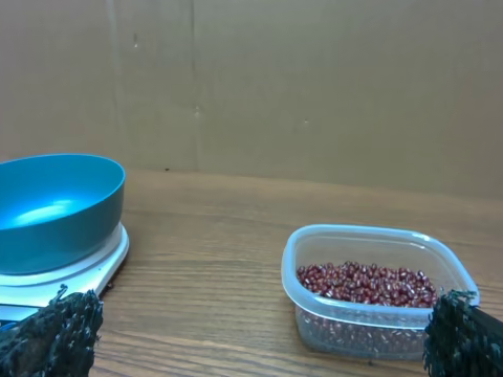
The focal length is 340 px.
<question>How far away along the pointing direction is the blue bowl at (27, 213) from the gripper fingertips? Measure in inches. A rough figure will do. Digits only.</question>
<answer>11</answer>
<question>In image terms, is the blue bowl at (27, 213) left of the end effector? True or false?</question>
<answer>True</answer>
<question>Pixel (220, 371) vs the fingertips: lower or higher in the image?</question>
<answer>Lower</answer>
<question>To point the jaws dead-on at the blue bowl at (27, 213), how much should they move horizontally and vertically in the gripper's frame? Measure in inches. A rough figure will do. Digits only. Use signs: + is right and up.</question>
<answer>[-11, -5]</answer>
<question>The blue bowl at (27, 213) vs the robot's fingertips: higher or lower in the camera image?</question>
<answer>Higher</answer>
